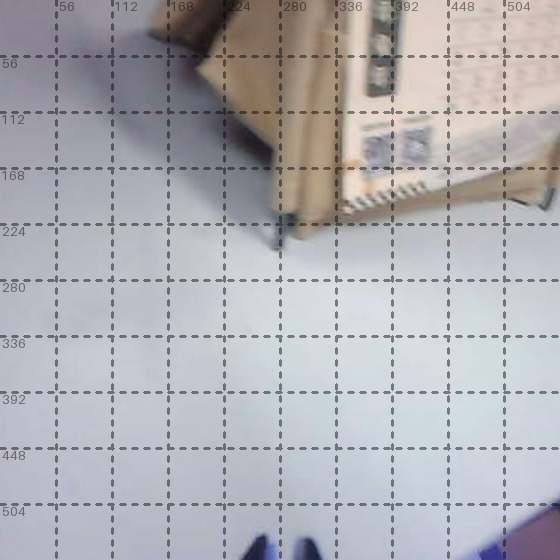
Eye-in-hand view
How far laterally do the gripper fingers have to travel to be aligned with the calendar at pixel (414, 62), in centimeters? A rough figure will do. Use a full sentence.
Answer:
Relative to the jaws, the side-to-side position of the calendar at pixel (414, 62) is 3 cm to the right.
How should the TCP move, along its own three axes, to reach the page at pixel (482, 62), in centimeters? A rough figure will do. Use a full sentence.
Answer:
In the end effector's own frame, reaching the page at pixel (482, 62) takes a move of 6 cm to the right, 2 cm up and 23 cm forward.
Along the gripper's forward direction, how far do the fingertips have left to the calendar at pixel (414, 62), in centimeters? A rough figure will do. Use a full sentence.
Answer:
The calendar at pixel (414, 62) lies ahead of the gripper tips, along the gripper axis, by 20 cm.
